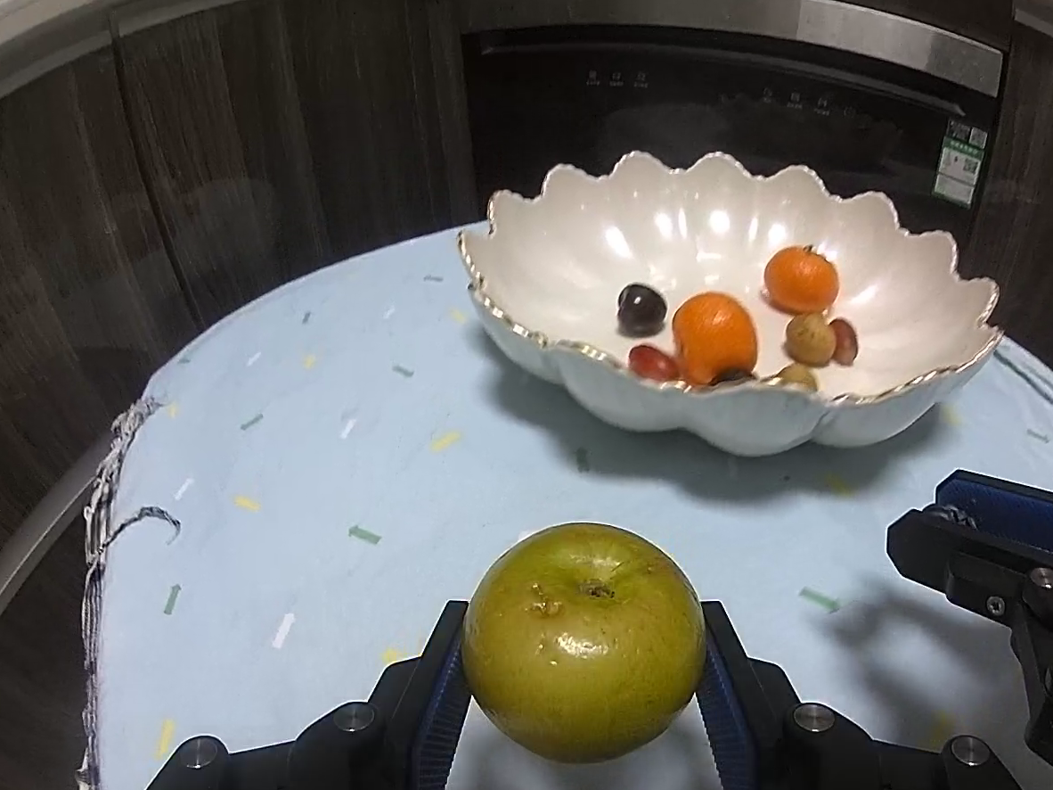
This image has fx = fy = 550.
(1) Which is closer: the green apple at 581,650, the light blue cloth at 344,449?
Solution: green apple
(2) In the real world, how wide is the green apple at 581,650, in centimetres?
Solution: 4.4
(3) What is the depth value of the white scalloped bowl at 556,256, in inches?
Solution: 12.4
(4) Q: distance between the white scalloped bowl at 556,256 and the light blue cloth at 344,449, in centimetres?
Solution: 17.2
